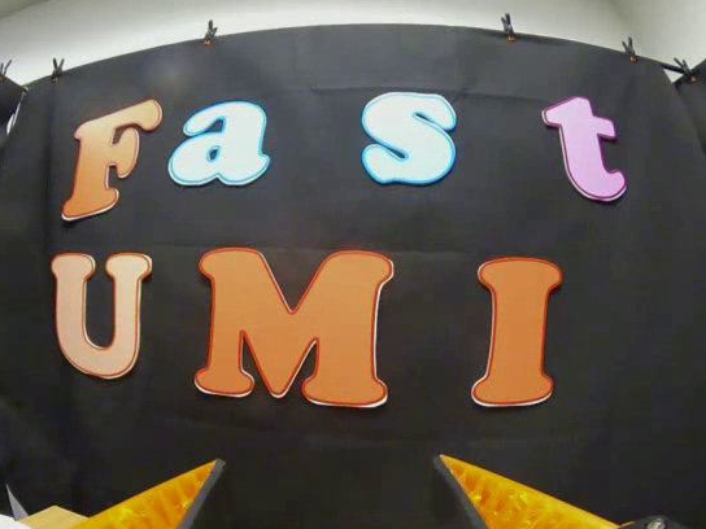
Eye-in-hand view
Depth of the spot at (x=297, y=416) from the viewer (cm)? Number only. 70.1
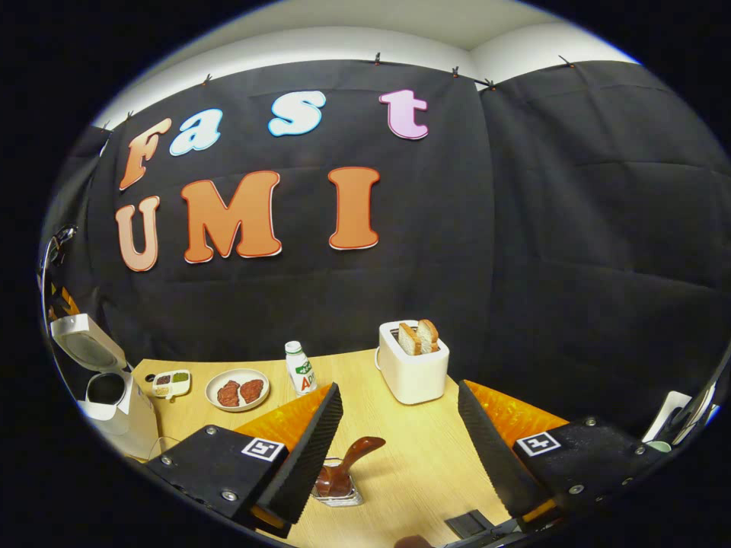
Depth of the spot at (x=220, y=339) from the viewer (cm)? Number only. 76.8
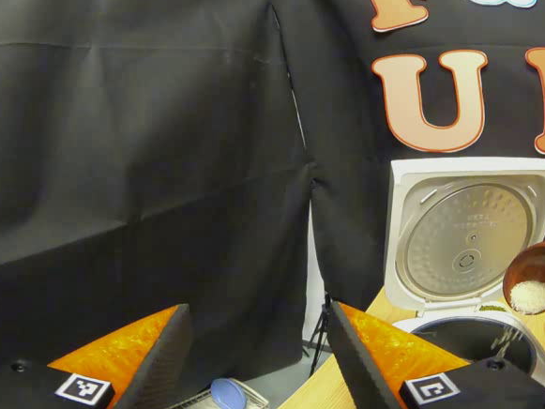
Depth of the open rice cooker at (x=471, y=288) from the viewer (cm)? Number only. 37.5
